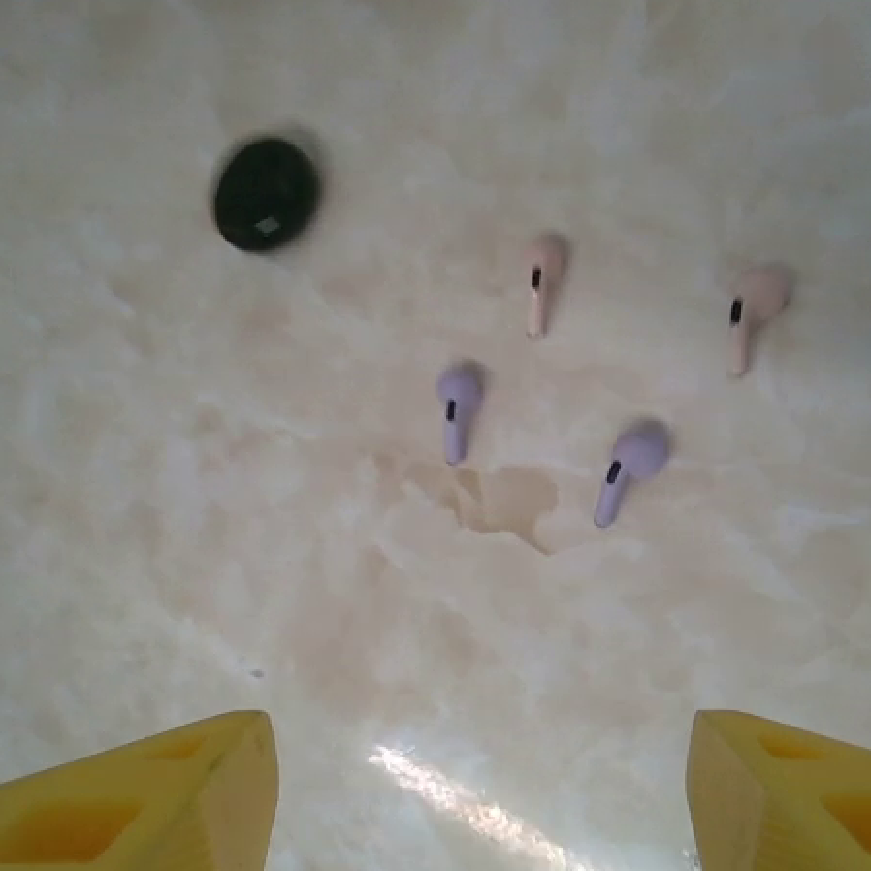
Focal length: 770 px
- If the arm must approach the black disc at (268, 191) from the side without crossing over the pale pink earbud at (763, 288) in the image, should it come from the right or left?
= left
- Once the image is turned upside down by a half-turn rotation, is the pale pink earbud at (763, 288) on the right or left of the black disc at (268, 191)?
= left
